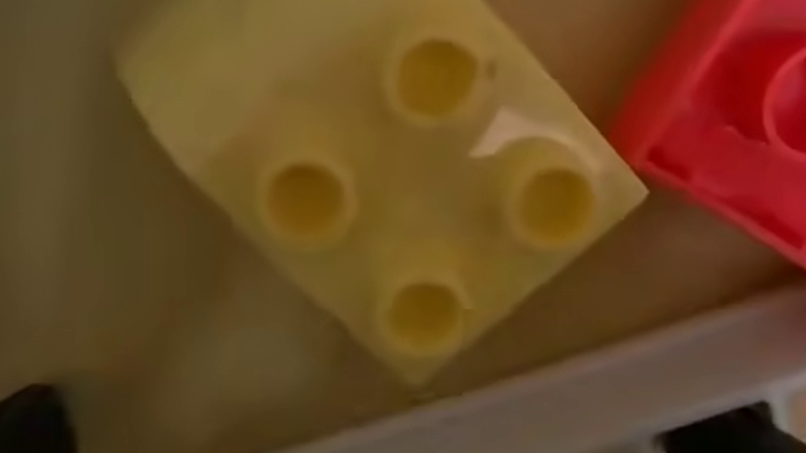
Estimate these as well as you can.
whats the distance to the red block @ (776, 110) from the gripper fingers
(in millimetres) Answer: 64 mm
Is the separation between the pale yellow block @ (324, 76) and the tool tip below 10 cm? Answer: yep
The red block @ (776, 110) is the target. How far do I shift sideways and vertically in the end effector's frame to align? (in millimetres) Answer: right by 47 mm, up by 44 mm
